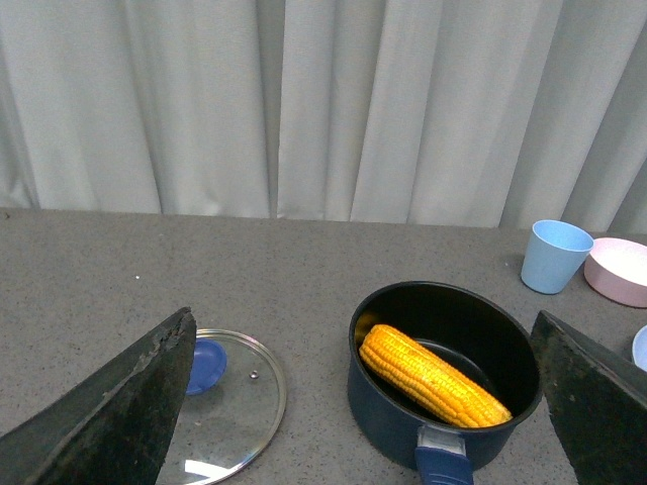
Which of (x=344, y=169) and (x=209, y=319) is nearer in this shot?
(x=209, y=319)

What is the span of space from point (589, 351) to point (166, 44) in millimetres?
608

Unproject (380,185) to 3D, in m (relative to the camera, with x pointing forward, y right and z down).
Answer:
(0.656, 0.094, -0.103)

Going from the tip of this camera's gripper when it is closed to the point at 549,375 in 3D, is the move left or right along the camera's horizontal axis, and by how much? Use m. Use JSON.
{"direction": "right", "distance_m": 0.041}

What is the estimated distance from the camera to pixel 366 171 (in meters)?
0.638

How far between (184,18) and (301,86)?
0.567 feet

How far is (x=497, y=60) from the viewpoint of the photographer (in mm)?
558

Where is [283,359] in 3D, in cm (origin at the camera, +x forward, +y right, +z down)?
(44.1, -4.3, 12.1)

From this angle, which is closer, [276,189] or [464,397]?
[464,397]

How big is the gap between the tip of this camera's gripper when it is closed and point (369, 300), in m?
0.303

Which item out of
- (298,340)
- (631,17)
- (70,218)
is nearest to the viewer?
(298,340)

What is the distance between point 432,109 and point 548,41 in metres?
0.176

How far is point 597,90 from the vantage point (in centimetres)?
58.7

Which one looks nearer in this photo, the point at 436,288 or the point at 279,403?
the point at 279,403

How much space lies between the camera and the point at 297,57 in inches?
21.01

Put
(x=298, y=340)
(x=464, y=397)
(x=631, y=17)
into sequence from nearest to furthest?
(x=464, y=397) → (x=298, y=340) → (x=631, y=17)

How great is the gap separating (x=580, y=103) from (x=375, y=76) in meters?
0.323

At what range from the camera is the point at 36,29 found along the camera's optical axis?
520mm

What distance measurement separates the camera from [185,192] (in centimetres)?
66.7

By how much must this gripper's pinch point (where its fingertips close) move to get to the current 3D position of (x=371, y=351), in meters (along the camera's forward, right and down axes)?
(0.286, 0.037, 0.080)

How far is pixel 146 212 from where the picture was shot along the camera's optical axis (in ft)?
2.228

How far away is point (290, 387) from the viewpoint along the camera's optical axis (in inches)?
16.23

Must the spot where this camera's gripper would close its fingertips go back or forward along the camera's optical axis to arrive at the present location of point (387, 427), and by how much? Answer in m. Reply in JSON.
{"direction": "forward", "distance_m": 0.226}

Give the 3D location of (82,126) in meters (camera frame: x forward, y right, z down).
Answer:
(0.594, -0.357, -0.182)

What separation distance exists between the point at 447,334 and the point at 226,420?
0.815ft

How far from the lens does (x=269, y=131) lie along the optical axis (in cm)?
62.2

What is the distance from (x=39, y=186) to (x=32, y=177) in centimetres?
1.8
